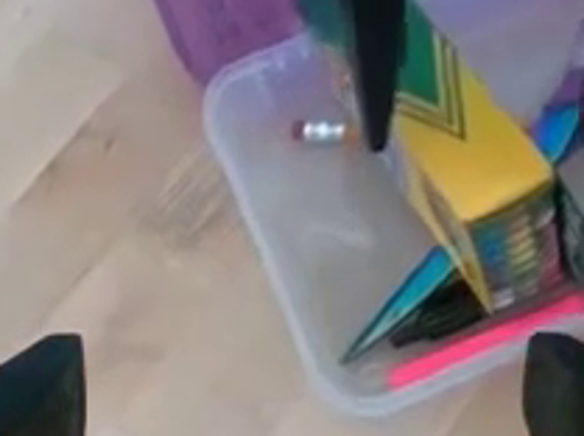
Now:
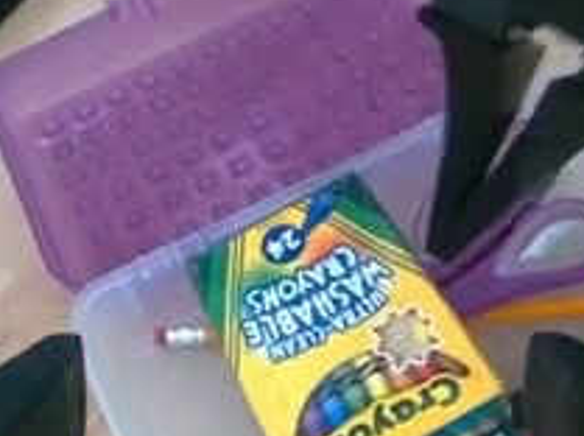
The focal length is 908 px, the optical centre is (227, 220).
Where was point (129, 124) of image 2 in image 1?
out of view
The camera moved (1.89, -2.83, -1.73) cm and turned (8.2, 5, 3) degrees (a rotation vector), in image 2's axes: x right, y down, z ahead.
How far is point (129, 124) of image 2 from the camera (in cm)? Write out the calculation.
Same point in image 1: out of view, so can't triangulate
Depth ≈ 40.6 cm
